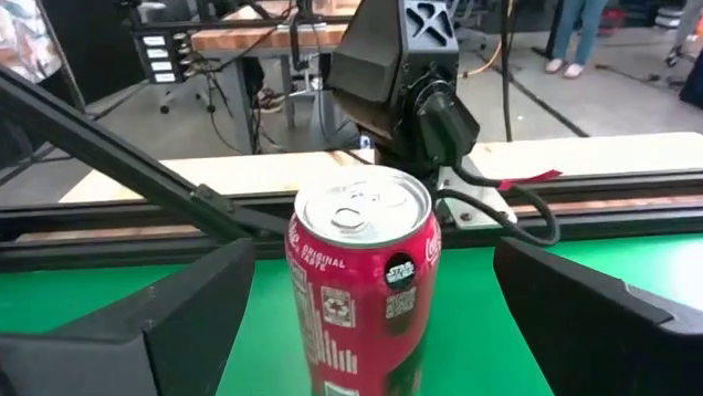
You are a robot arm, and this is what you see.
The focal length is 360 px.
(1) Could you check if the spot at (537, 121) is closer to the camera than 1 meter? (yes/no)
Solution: No.
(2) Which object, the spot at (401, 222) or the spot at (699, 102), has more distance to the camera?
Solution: The spot at (699, 102).
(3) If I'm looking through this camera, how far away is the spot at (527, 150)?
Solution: 0.43 meters.
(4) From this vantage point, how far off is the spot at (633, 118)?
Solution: 2.40 meters.
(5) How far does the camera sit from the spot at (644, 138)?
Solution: 0.44 meters.
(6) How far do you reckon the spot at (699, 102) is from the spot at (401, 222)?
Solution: 3.47 meters.
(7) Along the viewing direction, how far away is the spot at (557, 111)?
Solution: 2.56 meters.
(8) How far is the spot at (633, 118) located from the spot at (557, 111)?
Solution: 0.46 meters.
